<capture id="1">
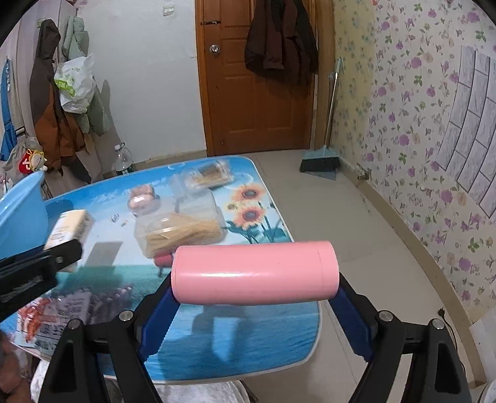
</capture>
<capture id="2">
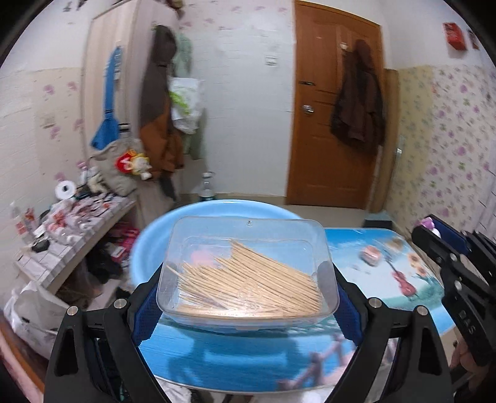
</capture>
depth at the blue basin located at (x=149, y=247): 241 millimetres
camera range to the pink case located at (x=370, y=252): 330 millimetres
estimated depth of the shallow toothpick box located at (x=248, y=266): 99 millimetres
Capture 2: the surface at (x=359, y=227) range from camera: 1471 millimetres
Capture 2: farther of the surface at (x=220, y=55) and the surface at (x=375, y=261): the surface at (x=220, y=55)
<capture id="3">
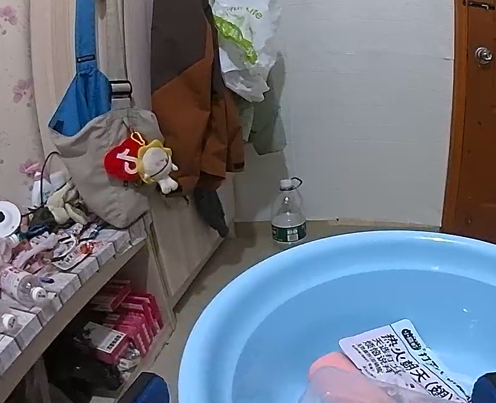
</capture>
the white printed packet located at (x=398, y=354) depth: 232 millimetres
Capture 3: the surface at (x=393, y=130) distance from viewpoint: 1457 millimetres
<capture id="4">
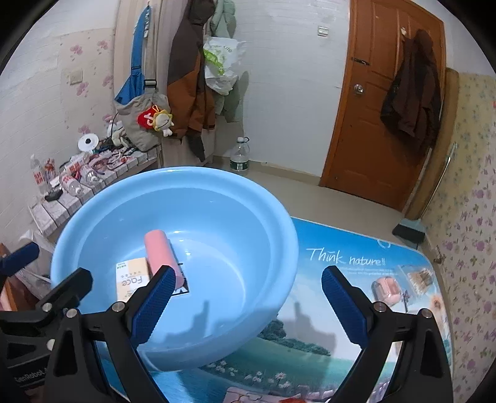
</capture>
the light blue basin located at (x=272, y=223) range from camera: 199 millimetres
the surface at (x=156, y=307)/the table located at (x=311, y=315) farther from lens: the table located at (x=311, y=315)
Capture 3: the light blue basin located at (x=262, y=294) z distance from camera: 230 millimetres
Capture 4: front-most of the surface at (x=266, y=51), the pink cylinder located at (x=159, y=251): the pink cylinder located at (x=159, y=251)
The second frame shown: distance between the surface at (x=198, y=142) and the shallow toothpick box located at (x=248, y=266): 1396 millimetres
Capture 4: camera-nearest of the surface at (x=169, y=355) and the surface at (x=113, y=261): the surface at (x=169, y=355)
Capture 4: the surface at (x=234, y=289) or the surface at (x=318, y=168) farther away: the surface at (x=318, y=168)
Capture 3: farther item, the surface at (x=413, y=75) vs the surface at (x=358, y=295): the surface at (x=413, y=75)
